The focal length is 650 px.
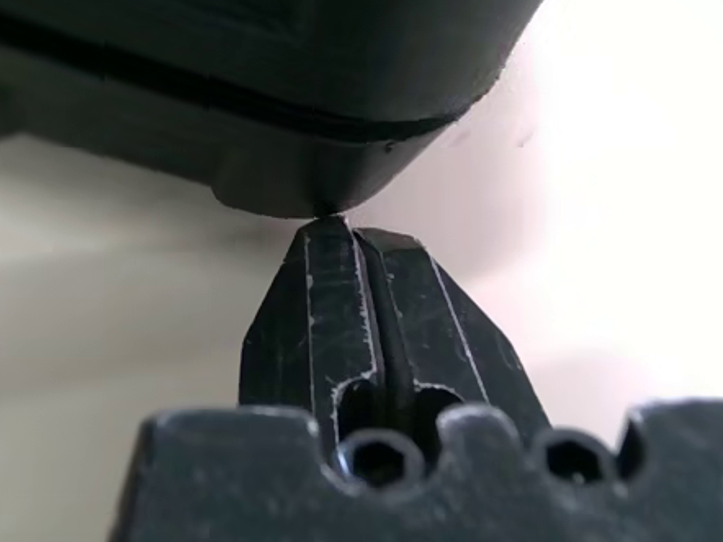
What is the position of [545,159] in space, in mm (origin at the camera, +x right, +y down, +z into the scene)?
(38, -23, 136)

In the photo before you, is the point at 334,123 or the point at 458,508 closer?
the point at 458,508

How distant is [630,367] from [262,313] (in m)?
0.076

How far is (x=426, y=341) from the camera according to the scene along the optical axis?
0.068 meters

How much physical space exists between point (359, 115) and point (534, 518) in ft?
0.150

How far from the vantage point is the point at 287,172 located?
86 millimetres

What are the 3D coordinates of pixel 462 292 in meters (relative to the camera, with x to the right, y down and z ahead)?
(0.011, 0.002, 0.075)

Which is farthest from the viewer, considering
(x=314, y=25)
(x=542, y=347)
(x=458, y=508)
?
(x=542, y=347)

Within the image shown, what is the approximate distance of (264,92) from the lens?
73 millimetres

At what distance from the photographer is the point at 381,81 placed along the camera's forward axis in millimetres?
73

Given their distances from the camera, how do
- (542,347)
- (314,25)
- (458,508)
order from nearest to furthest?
(458,508) < (314,25) < (542,347)

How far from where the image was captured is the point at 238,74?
6.9 centimetres

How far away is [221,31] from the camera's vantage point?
0.216 feet

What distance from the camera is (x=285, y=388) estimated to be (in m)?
0.062

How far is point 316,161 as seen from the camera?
0.083 meters

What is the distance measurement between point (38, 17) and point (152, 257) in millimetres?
40

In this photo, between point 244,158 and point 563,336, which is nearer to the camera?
point 244,158

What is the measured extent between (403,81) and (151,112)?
0.099ft

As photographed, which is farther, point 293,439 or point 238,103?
point 238,103

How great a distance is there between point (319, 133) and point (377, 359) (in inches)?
1.13

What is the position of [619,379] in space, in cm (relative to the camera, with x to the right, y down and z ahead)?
(4.4, 1.8, 11.7)

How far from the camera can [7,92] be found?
76 millimetres

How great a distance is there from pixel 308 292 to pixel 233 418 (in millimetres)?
23
